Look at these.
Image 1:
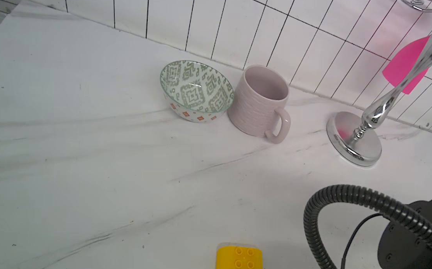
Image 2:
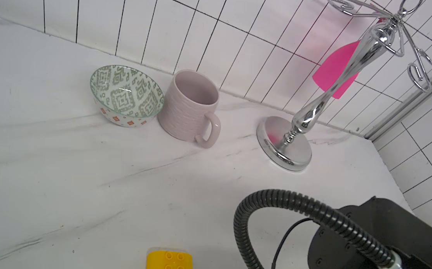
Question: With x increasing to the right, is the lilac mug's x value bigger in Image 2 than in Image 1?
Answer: no

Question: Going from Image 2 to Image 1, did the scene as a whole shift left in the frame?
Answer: no

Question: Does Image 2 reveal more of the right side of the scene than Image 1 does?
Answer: yes

